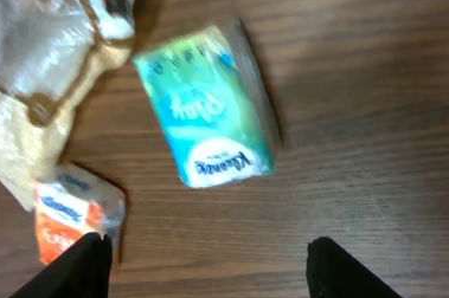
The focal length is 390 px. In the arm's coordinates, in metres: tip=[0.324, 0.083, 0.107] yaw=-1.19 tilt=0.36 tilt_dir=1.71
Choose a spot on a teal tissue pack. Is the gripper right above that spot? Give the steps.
Teal tissue pack: at (199, 73)
Going straight down, the gripper lands at: (294, 113)
Gap right in the picture ≈ -0.039 m
Gap up in the picture ≈ 0.023 m
Picture right, in the arm's axes = (cos(yaw), sin(yaw)) = (cos(-1.19), sin(-1.19)) = (0.372, -0.928)
Picture up, in the arm's axes = (-sin(yaw), cos(yaw)) = (0.928, 0.372)
Move = gap right × picture right + gap up × picture up = -0.039 × (0.372, -0.928) + 0.023 × (0.928, 0.372) = (0.007, 0.045) m
New position = tip + move = (0.324, 0.083) + (0.007, 0.045) = (0.331, 0.128) m
Distance to move = √(0.007² + 0.045²) = 0.046 m
Lined up (within 0.02 m)? 0.046 ≥ 0.02, so no
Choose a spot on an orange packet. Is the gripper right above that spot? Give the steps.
Orange packet: at (77, 200)
Going straight down, the gripper lands at: (294, 113)
Gap right in the picture ≈ -0.123 m
Gap up in the picture ≈ -0.064 m
Picture right, in the arm's axes = (cos(yaw), sin(yaw)) = (cos(-1.19), sin(-1.19)) = (0.372, -0.928)
Picture up, in the arm's axes = (-sin(yaw), cos(yaw)) = (0.928, 0.372)
Move = gap right × picture right + gap up × picture up = -0.123 × (0.372, -0.928) + (-0.064) × (0.928, 0.372) = (-0.105, 0.090) m
New position = tip + move = (0.324, 0.083) + (-0.105, 0.090) = (0.219, 0.173) m
Distance to move = √((-0.105)² + 0.090²) = 0.138 m
Lined up (within 0.02 m)? 0.138 ≥ 0.02, so no
